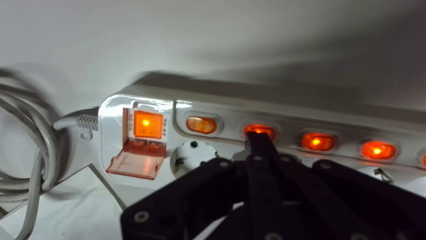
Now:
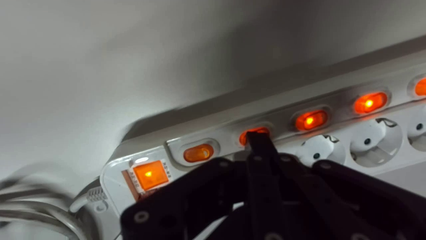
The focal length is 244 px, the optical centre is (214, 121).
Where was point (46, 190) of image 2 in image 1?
[36, 95]
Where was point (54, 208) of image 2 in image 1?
[37, 114]
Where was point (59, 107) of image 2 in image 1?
[80, 17]
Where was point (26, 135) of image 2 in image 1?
[38, 33]
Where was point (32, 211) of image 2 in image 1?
[15, 107]
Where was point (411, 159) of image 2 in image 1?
hidden
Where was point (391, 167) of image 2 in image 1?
hidden
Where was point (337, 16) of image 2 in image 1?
[379, 31]
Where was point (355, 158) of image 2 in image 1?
hidden
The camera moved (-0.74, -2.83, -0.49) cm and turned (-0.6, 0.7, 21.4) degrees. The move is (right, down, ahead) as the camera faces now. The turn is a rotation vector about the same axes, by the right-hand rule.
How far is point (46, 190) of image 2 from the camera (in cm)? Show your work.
In image 1: (36, 95)
Lens distortion: small
Without the rotation = (36, 95) rotated by (0.6, -0.7, -21.4) degrees = (34, 160)
Disparity in y = 160 − 190 = -30 px
Pixels from centre = 160 − 121 = 39 px
Depth = (focal length × move down − pixels from centre × move ahead) / disparity = (244 × (-2.83) − 39 × (-0.49)) / (-30) = (-690.52 − (-19.11)) / (-30) = -671.41 / (-30) = 22.4 cm
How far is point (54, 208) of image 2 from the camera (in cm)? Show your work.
In image 1: (37, 114)
Lens distortion: small
Without the rotation = (37, 114) rotated by (0.6, -0.7, -21.4) degrees = (42, 178)
Disparity in y = 178 − 208 = -30 px
Pixels from centre = 178 − 121 = 57 px
Depth = (focal length × move down − pixels from centre × move ahead) / disparity = (244 × (-2.83) − 57 × (-0.49)) / (-30) = (-690.52 − (-27.93)) / (-30) = -662.59 / (-30) = 22.1 cm
